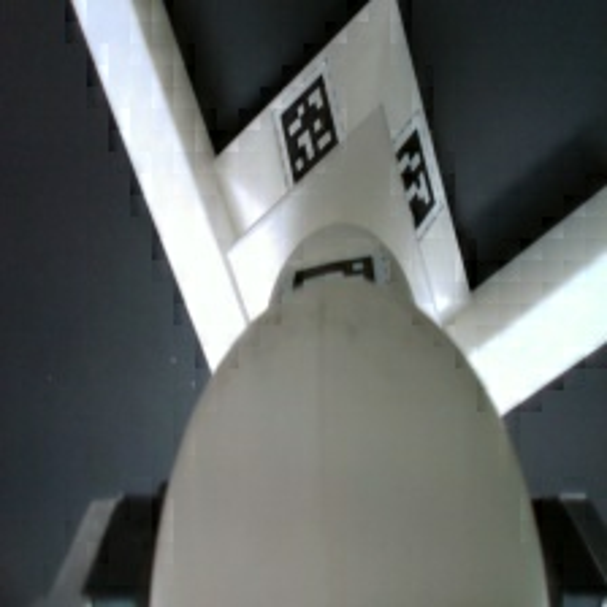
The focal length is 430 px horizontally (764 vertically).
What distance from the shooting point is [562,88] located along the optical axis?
0.178m

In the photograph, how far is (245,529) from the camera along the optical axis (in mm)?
61

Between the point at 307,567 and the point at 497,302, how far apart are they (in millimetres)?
148

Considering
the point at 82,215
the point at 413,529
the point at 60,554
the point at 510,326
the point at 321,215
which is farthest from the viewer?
the point at 60,554

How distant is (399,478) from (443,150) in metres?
0.142

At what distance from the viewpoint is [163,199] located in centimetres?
17.0

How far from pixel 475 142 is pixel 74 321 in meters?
0.199

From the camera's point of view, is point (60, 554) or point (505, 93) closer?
point (505, 93)

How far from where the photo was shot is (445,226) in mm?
181

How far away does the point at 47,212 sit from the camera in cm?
20.9

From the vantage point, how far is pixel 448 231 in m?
0.182

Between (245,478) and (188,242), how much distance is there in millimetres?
120

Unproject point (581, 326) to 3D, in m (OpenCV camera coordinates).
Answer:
(0.105, 0.006, 0.165)

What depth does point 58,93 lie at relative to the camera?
0.197 metres

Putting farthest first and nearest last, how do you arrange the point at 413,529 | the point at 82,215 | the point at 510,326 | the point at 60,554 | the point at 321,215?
the point at 60,554
the point at 82,215
the point at 510,326
the point at 321,215
the point at 413,529

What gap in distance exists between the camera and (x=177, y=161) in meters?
0.167

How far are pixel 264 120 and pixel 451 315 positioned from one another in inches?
3.68

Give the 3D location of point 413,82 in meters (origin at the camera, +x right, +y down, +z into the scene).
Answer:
(0.042, -0.049, 0.173)

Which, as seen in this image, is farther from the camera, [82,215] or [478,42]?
[82,215]

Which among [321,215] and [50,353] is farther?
[50,353]

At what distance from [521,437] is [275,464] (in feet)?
0.607

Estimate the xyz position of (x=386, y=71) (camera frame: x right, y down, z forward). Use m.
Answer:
(0.031, -0.050, 0.168)

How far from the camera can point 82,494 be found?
0.791 feet
